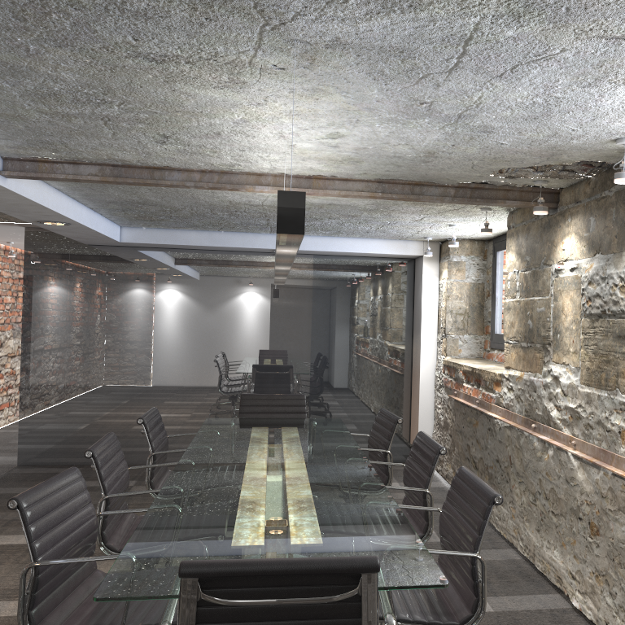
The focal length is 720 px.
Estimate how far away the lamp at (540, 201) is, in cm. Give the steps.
Opposite edges: (541, 185), (541, 215)
True span ≈ 15.8 cm
Span in the image = 215 - 185 = 30 px
Depth = focal length · true span / span in the image = 720 · 15.8 / 30 = 379.2 cm
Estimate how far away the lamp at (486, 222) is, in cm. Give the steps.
Opposite edges: (486, 207), (486, 233)
True span ≈ 17.0 cm
Span in the image = 233 - 207 = 26 px
Depth = focal length · true span / span in the image = 720 · 17.0 / 26 = 470.8 cm
